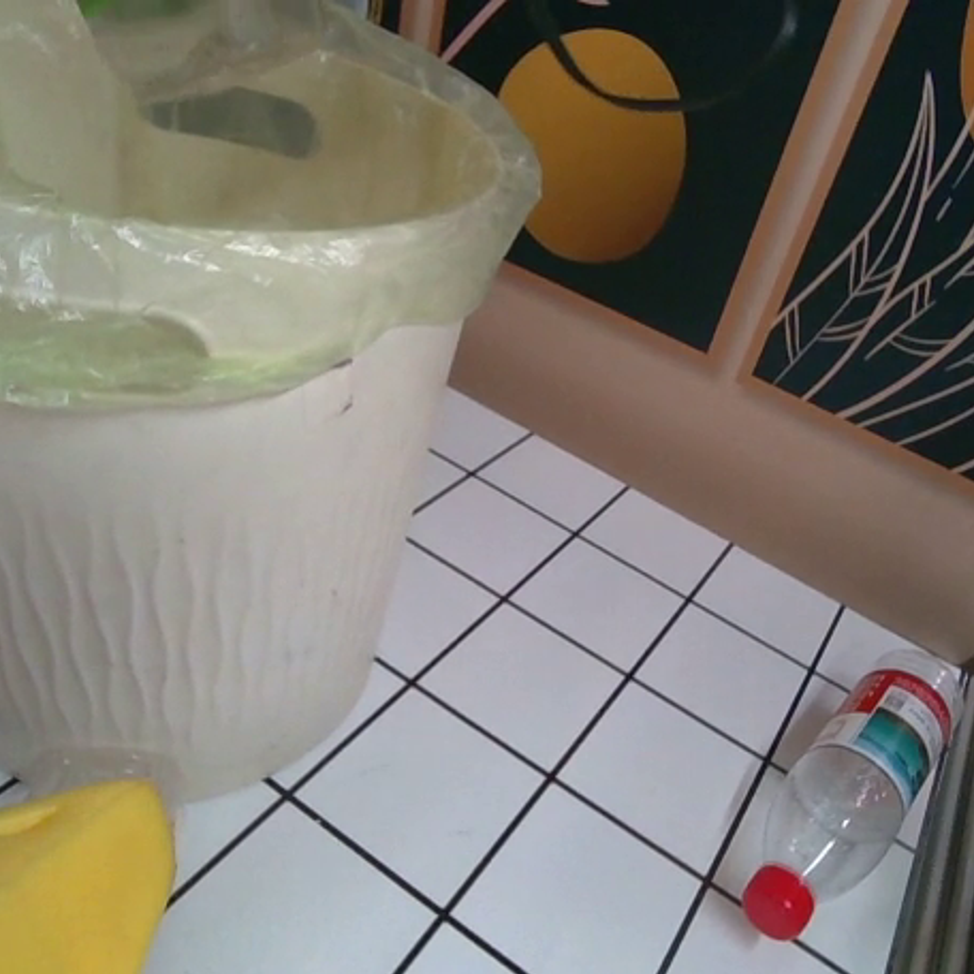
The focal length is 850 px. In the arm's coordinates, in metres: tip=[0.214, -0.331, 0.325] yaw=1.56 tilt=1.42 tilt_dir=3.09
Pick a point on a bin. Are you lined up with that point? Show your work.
Bin: at (176, 340)
Where the gripper would land if lowered vertically: below the picture
Offset right in the picture ≈ -0.106 m
Offset up in the picture ≈ 0.165 m
Picture right, in the arm's axes = (cos(yaw), sin(yaw)) = (cos(1.56), sin(1.56)) = (0.011, 1.000)
Picture up, in the arm's axes = (-sin(yaw), cos(yaw)) = (-1.000, 0.011)
Move = offset right × picture right + offset up × picture up = -0.106 × (0.011, 1.000) + 0.165 × (-1.000, 0.011) = (-0.166, -0.104) m
New position = tip + move = (0.214, -0.331) + (-0.166, -0.104) = (0.048, -0.435) m
Length of the move = √((-0.166)² + (-0.104)²) = 0.196 m
Lined up (within 0.02 m)? 0.196 ≥ 0.02, so no
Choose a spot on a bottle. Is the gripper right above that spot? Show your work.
Bottle: at (844, 799)
Where the gripper would land if lowered vertically: below the picture
Offset right in the picture ≈ 0.214 m
Offset up in the picture ≈ 0.222 m
Picture right, in the arm's axes = (cos(yaw), sin(yaw)) = (cos(1.56), sin(1.56)) = (0.011, 1.000)
Picture up, in the arm's axes = (-sin(yaw), cos(yaw)) = (-1.000, 0.011)
Move = offset right × picture right + offset up × picture up = 0.214 × (0.011, 1.000) + 0.222 × (-1.000, 0.011) = (-0.220, 0.216) m
New position = tip + move = (0.214, -0.331) + (-0.220, 0.216) = (-0.006, -0.115) m
Length of the move = √((-0.220)² + 0.216²) = 0.308 m
Lined up (within 0.02 m)? 0.308 ≥ 0.02, so no
